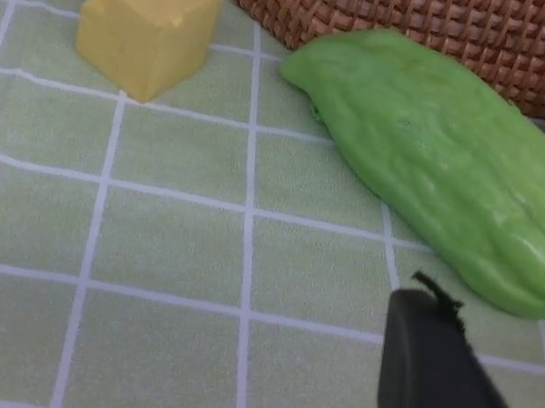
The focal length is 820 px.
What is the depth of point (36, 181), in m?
0.26
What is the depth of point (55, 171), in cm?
26.6
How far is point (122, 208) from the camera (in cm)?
26.2
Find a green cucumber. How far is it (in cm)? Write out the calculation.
Location: (458, 175)
Edge pixels: (402, 218), (512, 105)
Size in the image = sqrt((512 - 402)^2 + (218 - 105)^2) = 158 px
True size: about 5.1 cm
Distance from the camera = focal length * true size / size in the image = 820 * 5.1 / 158 = 26.5 cm
